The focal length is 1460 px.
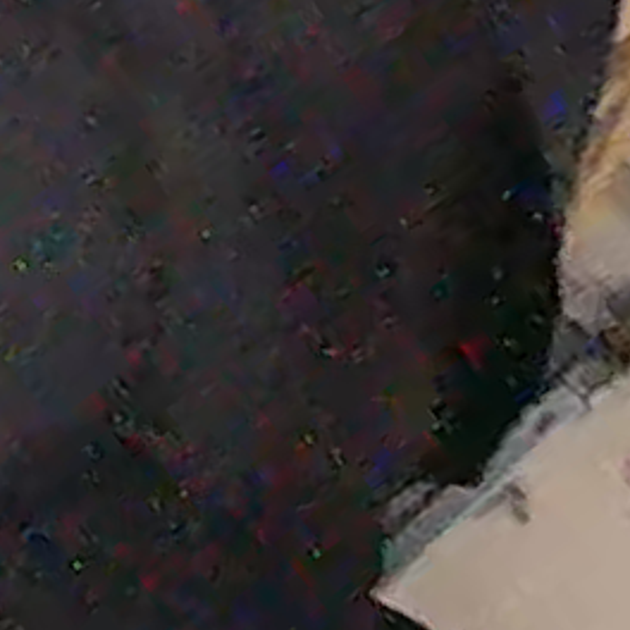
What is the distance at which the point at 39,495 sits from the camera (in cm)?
49.6

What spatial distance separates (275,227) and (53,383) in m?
0.093

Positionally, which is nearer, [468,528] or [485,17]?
[485,17]

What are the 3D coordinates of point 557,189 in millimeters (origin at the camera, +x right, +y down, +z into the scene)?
(78, -40, 473)

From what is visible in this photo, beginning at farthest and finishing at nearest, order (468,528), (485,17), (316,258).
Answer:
1. (468,528)
2. (316,258)
3. (485,17)

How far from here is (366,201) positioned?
0.489 metres

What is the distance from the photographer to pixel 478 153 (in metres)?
0.473

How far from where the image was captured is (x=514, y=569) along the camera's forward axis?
116.6 centimetres

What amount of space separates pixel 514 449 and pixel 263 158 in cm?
74.8

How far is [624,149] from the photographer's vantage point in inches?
49.57

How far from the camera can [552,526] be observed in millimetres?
1186

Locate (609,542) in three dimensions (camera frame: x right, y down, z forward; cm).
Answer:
(23.9, 18.5, 118.6)

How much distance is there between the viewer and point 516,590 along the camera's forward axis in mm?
1160

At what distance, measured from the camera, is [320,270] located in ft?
1.639

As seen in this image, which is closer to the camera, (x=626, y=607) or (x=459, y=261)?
(x=459, y=261)

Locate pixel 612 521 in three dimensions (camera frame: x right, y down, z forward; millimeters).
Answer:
(242, 168, 1191)

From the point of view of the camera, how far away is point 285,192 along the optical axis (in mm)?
490

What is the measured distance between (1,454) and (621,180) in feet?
2.895

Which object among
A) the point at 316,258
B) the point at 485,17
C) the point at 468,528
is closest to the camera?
the point at 485,17

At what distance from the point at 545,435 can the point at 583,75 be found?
0.779 metres

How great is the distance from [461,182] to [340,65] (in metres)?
0.055

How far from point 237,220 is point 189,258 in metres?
0.021
